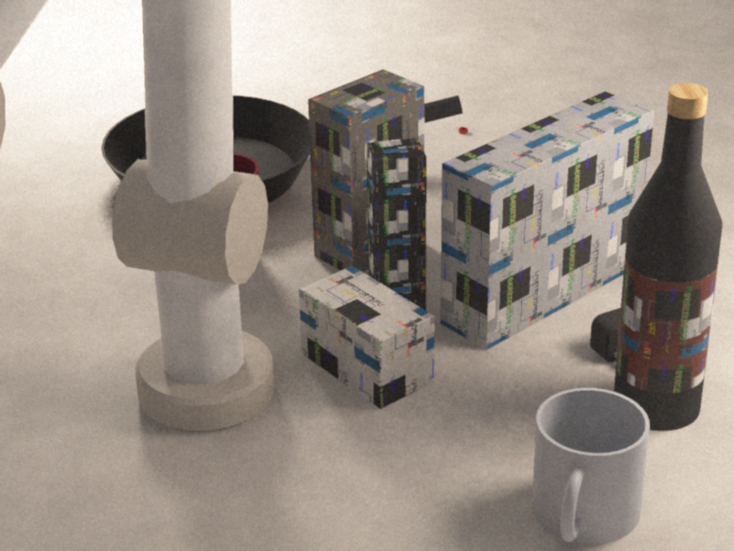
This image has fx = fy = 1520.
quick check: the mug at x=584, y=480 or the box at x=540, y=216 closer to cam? mug
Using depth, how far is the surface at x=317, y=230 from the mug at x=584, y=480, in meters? 0.49
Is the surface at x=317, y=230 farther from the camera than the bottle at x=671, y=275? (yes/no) Yes.
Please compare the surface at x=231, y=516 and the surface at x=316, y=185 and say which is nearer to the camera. surface at x=231, y=516
